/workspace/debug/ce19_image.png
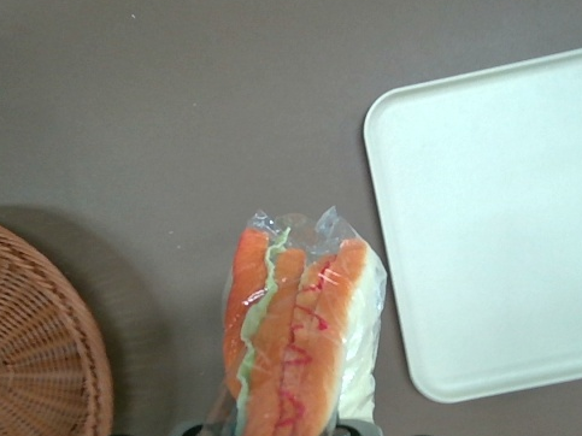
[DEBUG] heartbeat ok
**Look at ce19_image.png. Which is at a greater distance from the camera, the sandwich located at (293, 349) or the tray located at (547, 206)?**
the tray

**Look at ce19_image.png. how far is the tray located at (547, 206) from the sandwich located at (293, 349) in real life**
33.0 centimeters

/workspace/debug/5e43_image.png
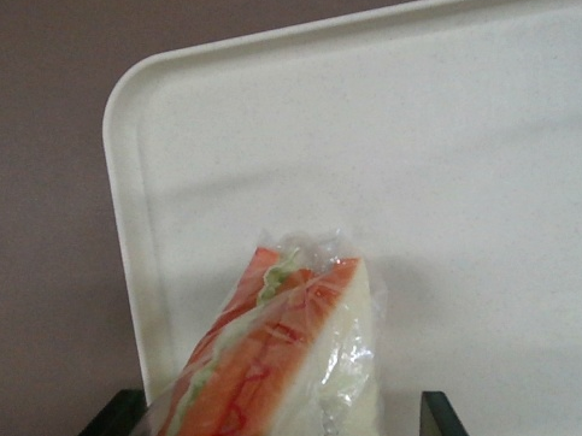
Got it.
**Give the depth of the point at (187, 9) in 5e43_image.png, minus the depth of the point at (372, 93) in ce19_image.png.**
-16.7 centimeters

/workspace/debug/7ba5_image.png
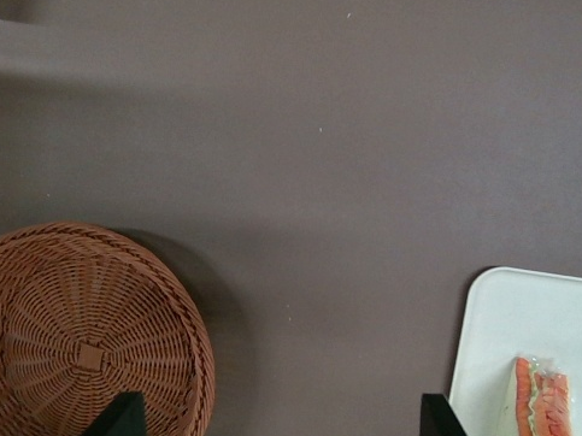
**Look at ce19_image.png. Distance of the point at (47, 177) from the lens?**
42.0 centimeters

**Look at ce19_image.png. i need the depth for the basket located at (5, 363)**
41.1 centimeters

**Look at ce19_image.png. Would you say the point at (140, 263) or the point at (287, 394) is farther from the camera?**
the point at (140, 263)

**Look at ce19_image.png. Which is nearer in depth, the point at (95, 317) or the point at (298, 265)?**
the point at (298, 265)

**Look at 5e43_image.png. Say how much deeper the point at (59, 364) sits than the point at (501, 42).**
5.2 centimeters

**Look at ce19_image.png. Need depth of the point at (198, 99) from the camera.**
40.6 centimeters

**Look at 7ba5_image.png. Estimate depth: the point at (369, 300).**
47.4 centimeters

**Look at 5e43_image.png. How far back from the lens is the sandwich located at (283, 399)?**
13.7 centimeters

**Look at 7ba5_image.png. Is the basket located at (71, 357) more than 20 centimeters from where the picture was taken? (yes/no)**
yes

